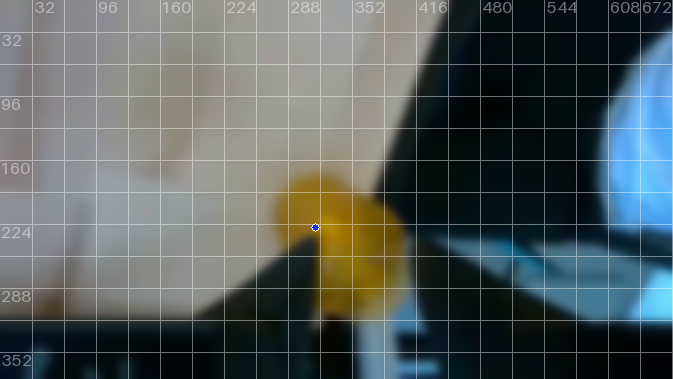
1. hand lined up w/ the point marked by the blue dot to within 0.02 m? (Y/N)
N.
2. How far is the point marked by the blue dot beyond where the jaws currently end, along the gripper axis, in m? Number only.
0.092
